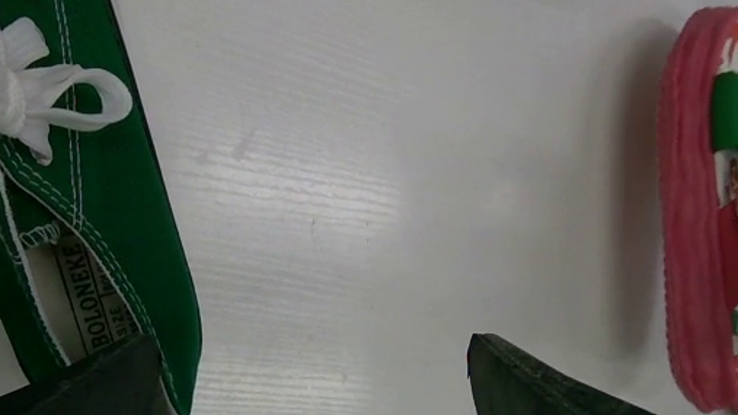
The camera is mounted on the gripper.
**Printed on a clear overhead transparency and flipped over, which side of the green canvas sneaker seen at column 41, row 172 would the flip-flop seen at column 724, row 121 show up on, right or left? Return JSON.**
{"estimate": "left"}

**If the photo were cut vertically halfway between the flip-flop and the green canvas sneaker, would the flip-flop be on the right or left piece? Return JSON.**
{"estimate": "right"}

